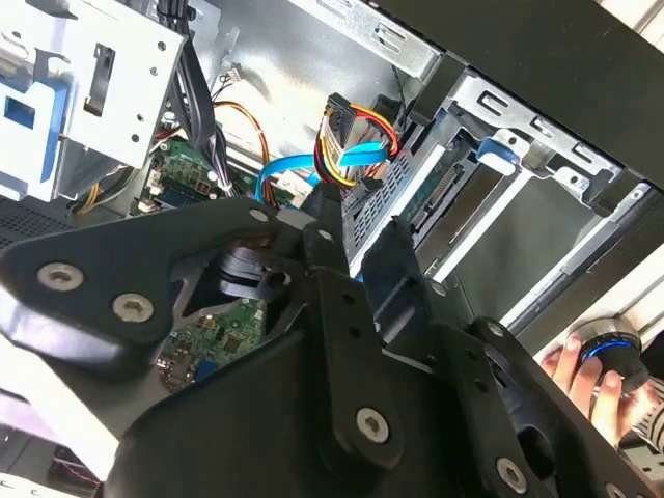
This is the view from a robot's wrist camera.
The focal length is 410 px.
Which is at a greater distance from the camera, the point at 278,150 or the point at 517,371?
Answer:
point at 278,150
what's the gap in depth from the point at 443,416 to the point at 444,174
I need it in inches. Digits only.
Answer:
4.6
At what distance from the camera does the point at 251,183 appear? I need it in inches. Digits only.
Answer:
13.6
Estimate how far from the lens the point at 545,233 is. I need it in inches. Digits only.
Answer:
9.6
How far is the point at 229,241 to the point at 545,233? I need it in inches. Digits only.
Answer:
8.3
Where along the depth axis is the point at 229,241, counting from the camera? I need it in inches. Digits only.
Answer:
3.8
